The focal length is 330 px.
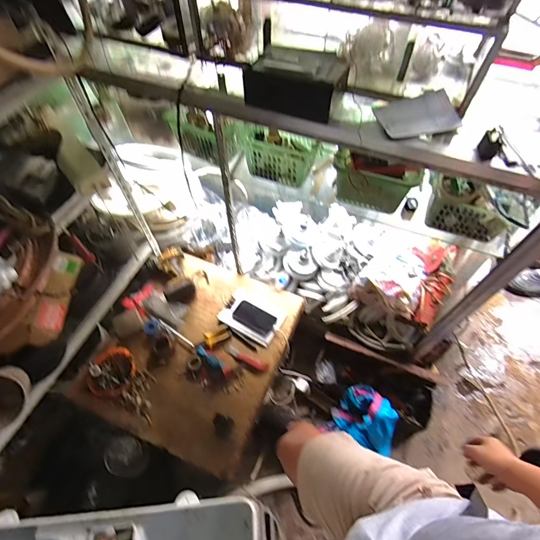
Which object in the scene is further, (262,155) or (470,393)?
(470,393)

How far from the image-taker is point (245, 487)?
1160 millimetres

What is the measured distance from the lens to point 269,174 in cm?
91.6

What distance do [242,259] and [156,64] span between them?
0.76m

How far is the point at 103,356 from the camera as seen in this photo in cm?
110.9

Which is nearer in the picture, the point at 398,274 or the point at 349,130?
the point at 349,130

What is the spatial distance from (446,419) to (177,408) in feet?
3.45

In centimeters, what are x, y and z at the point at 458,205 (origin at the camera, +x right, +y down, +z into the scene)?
(43.9, -15.1, 76.6)

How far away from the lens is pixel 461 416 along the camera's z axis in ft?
4.39

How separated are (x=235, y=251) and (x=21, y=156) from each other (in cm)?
69.2

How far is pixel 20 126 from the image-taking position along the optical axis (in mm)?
986

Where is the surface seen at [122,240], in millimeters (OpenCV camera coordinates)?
(-549, -110, 1224)

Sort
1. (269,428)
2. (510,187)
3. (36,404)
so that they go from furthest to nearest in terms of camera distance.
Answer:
(269,428) > (36,404) > (510,187)

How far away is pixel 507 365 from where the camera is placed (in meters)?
1.48

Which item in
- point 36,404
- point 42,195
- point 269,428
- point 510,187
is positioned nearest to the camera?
point 510,187

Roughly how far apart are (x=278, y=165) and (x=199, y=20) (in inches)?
14.22

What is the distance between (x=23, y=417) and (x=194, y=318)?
598 mm

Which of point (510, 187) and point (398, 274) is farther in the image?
point (398, 274)

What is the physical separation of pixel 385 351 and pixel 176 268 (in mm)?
864

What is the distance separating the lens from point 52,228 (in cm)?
83.0

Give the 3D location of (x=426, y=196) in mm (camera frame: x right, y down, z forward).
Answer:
(441, -208, 927)

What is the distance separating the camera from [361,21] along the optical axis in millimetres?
753

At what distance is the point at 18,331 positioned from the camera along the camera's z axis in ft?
2.70
